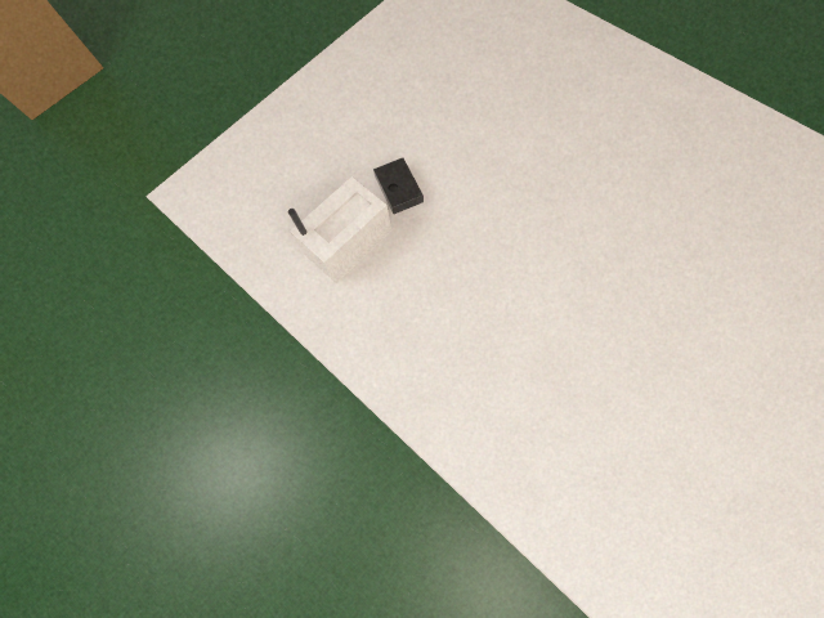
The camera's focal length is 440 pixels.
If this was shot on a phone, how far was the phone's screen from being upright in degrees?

70

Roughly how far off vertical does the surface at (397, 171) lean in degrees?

90

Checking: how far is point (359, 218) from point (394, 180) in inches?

4.5

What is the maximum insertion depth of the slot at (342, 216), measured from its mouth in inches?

0.2

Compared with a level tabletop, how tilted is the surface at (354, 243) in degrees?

89

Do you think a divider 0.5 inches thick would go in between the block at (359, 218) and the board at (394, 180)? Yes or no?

yes

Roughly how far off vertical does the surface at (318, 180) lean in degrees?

90

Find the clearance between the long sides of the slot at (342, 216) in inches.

1.1

